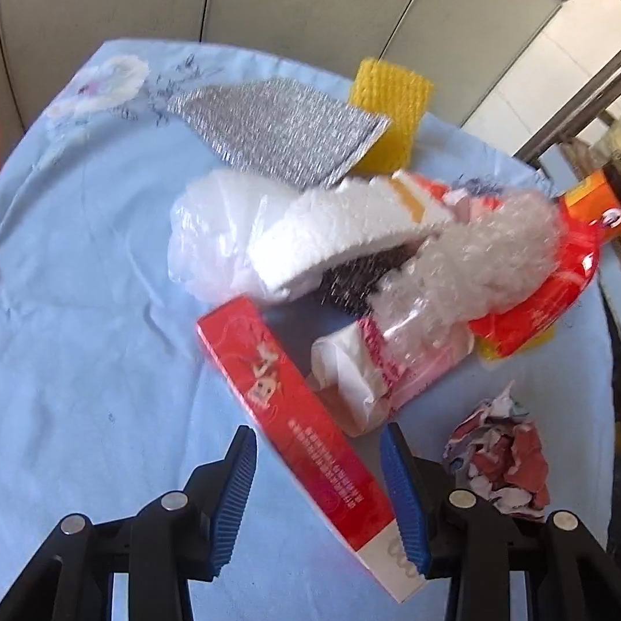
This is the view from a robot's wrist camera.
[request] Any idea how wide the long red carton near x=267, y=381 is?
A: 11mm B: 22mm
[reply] B
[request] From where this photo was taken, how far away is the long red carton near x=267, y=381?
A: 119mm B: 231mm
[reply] A
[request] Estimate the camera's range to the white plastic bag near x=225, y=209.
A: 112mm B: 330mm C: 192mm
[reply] A
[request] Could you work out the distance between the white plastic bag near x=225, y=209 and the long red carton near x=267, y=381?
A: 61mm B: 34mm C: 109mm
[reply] A
